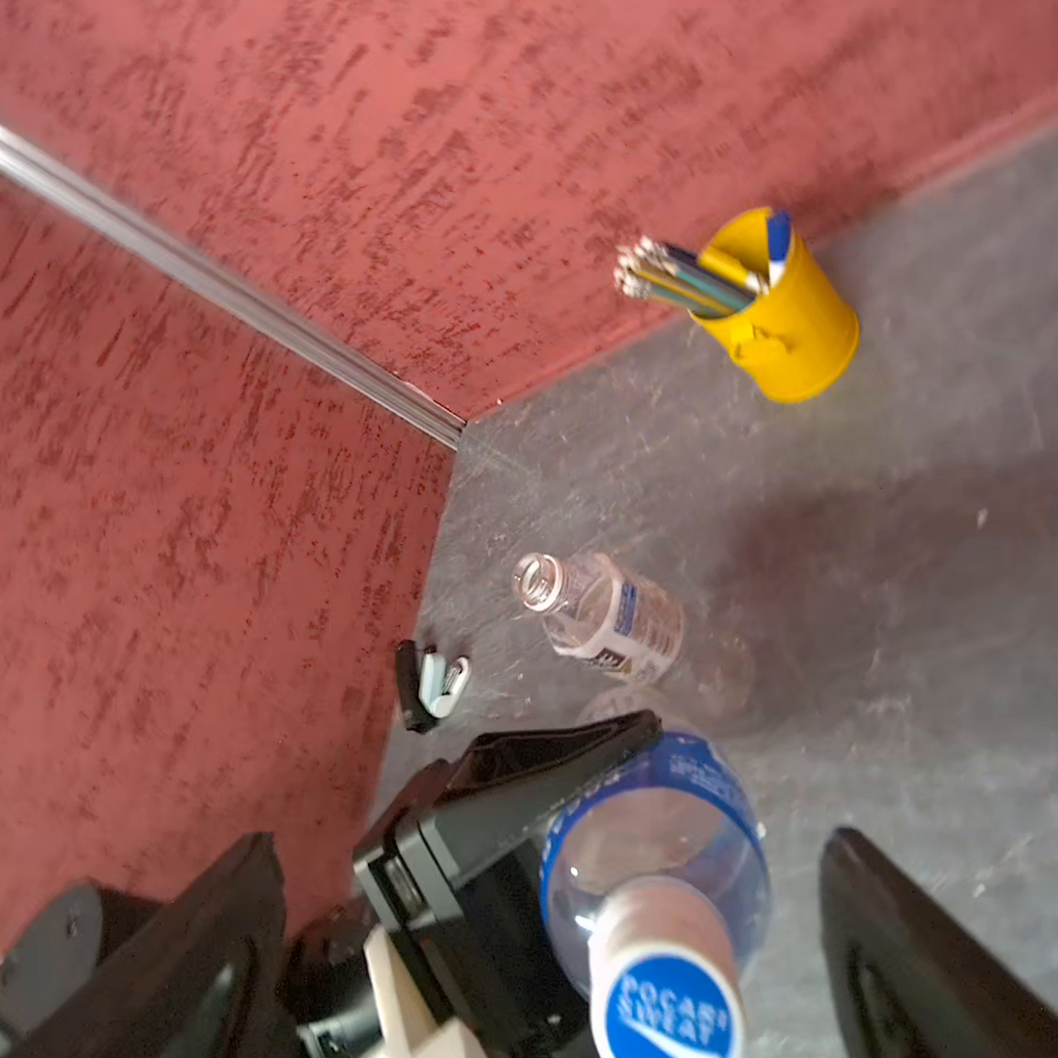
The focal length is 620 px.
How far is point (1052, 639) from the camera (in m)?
0.345
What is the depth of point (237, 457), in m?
0.777
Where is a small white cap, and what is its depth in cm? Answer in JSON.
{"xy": [664, 1005], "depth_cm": 11.7}
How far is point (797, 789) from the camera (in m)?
0.412
